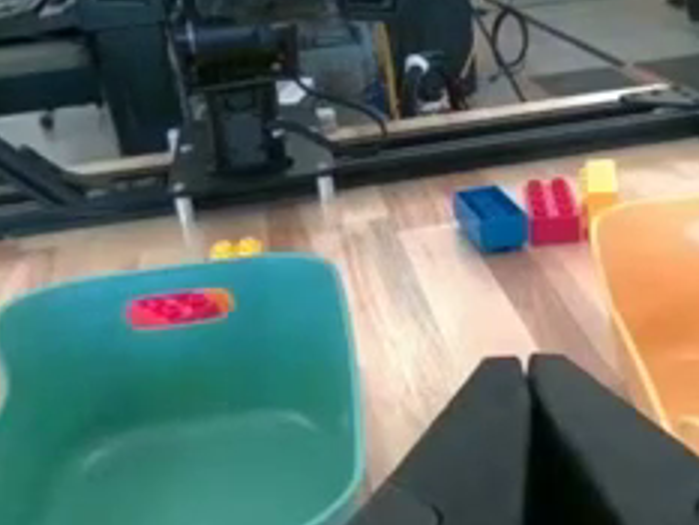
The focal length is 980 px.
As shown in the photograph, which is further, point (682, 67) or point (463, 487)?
point (682, 67)

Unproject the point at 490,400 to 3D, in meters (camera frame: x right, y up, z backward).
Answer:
(0.013, -0.013, -0.091)

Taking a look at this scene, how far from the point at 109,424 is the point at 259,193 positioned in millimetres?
321

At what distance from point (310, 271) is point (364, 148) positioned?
1.247ft

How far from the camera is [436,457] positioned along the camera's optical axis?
7.8cm

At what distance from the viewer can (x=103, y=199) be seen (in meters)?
0.740

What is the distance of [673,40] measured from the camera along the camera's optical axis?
4571 mm

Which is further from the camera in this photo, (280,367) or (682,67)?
(682,67)

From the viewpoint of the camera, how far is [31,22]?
1.172 meters

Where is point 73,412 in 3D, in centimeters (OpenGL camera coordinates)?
(-11.9, -6.5, -43.8)

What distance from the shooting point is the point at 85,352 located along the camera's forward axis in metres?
0.437

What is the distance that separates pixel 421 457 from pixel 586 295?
47.5 centimetres

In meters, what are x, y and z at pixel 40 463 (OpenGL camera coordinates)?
(-0.126, -0.083, -0.416)

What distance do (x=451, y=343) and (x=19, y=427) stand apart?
21.3 centimetres

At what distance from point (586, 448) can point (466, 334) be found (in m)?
0.438

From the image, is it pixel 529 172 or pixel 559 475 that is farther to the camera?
pixel 529 172

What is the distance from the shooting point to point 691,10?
5.019 m

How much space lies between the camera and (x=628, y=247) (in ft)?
1.426

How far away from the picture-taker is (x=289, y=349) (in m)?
0.439

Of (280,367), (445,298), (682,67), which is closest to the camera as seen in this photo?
(280,367)

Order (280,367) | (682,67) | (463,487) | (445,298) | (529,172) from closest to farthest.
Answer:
(463,487) → (280,367) → (445,298) → (529,172) → (682,67)

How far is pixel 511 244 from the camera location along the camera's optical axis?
0.603m

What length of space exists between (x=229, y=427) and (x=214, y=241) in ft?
0.866
